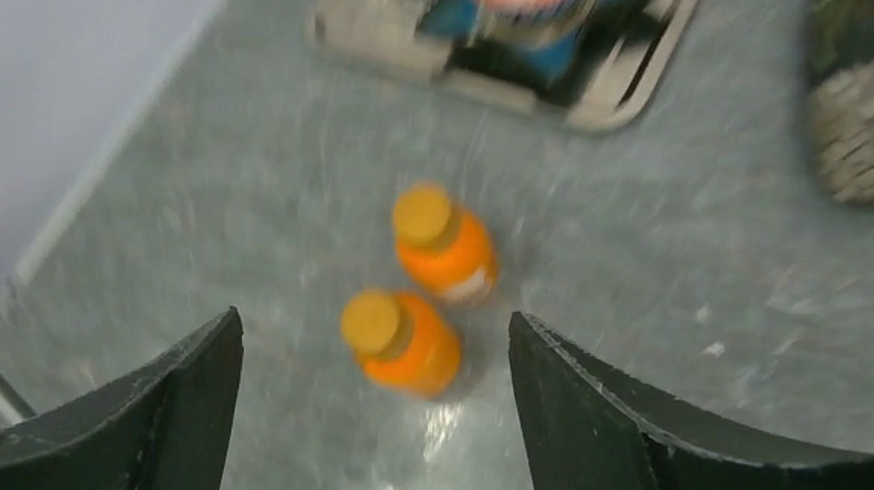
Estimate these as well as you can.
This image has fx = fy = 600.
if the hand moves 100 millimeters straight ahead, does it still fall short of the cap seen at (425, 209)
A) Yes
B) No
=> A) Yes
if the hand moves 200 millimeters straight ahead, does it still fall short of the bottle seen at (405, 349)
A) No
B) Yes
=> A) No
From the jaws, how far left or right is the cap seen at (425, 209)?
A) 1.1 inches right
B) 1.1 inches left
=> A) 1.1 inches right
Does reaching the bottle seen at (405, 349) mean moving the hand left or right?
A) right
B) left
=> A) right
